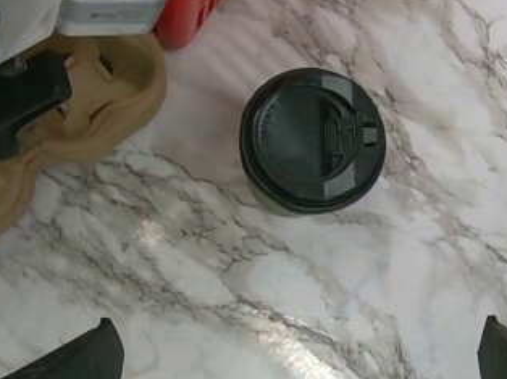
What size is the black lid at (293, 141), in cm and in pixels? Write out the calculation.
True size ≈ 8.6 cm
Edges: (241, 141), (385, 141)
Size in the image = 385 - 241 = 144 px
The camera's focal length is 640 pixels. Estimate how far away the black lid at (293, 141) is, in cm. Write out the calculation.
Distance = focal length · true size / size in the image = 640 · 8.6 / 144 = 38.2 cm
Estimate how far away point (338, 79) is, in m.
0.379
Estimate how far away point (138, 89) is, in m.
0.440
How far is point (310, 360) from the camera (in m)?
0.479
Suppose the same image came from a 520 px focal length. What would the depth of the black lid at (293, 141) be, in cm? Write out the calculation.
Distance = focal length · true size / size in the image = 520 · 8.6 / 144 = 31.1 cm
